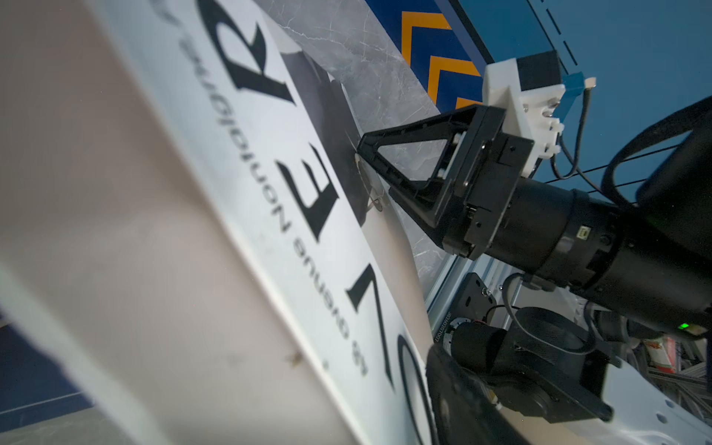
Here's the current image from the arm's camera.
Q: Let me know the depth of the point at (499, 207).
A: 5.5 in from the camera.
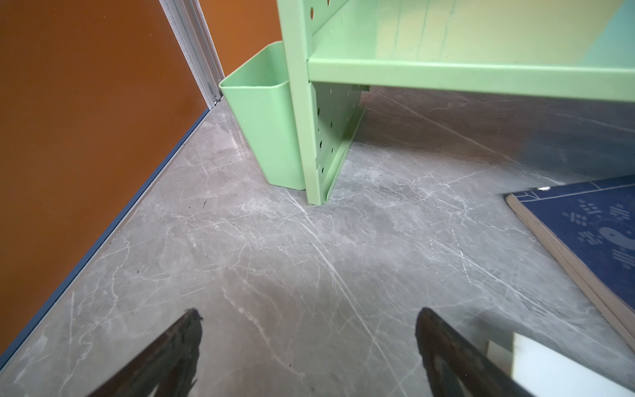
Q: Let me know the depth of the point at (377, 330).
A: 5.7 in from the camera.
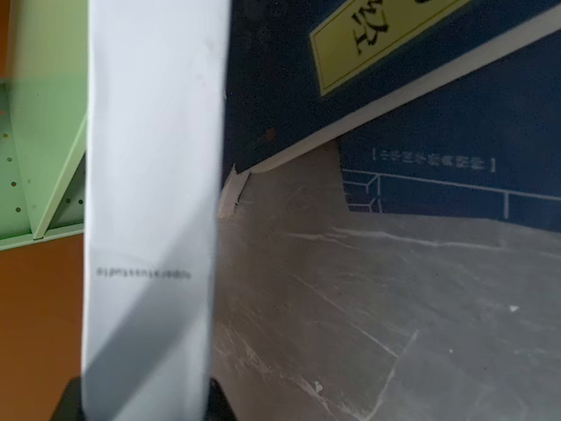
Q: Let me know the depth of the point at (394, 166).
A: 8.3 in from the camera.
